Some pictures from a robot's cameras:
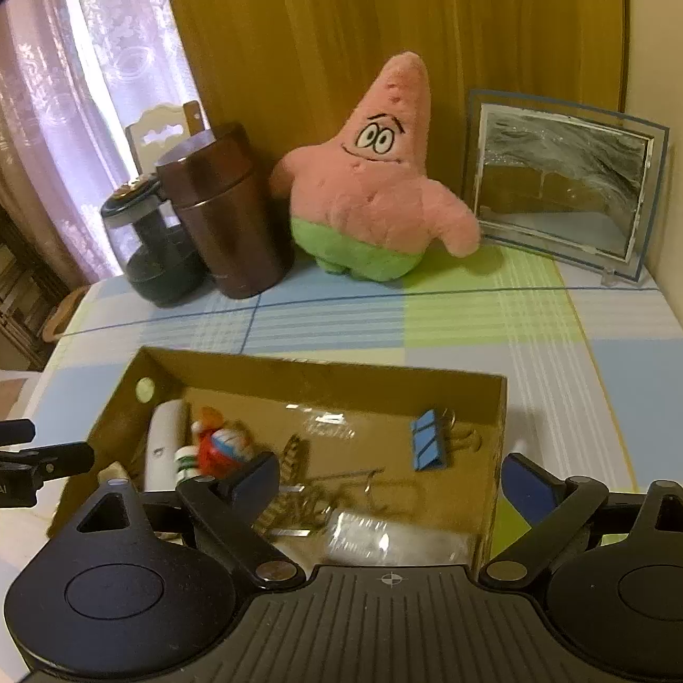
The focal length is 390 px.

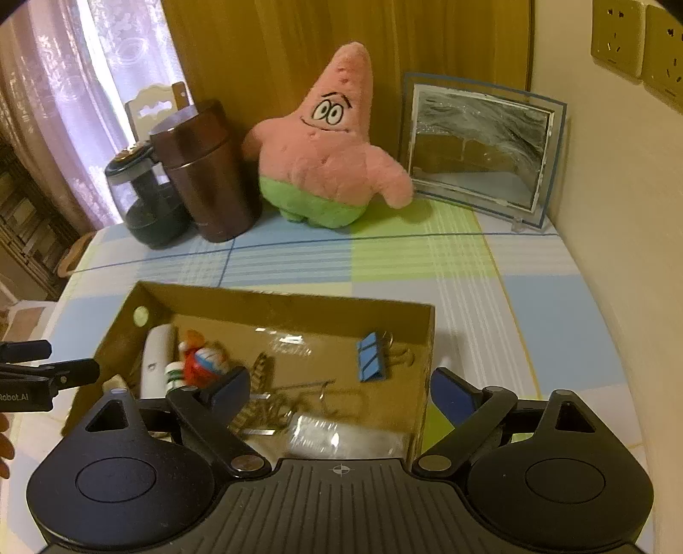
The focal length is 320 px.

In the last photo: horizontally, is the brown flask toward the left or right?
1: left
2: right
1
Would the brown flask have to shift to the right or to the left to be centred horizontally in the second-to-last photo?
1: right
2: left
1
